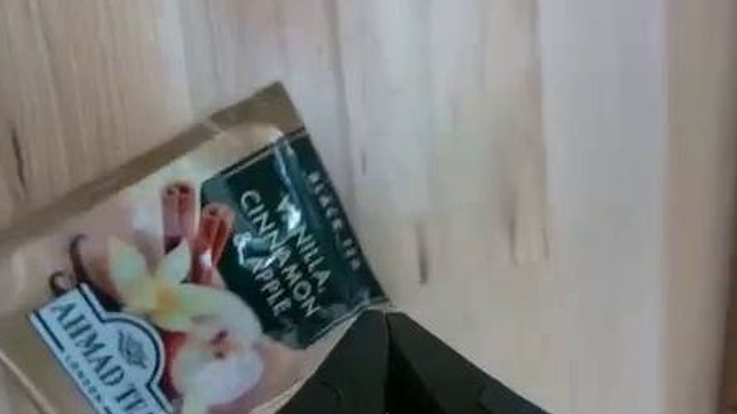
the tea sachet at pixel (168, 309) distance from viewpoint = 10.8 cm
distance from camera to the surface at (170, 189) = 10.8 cm
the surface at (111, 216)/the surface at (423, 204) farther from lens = the surface at (423, 204)
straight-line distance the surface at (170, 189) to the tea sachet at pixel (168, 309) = 2.5 cm
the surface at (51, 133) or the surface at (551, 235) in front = the surface at (51, 133)
